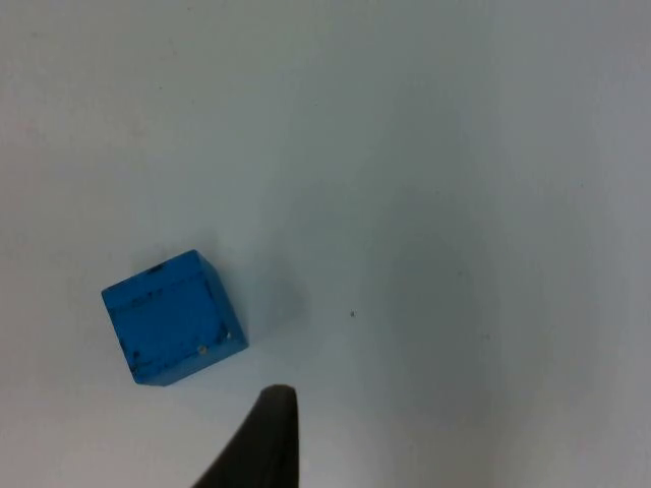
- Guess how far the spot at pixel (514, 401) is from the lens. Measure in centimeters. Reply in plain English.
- The spot at pixel (514, 401) sits about 33.1 cm away.
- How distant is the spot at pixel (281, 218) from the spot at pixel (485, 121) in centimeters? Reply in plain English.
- ~13.4 cm
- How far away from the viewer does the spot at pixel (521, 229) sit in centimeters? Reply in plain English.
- 35.3 cm.
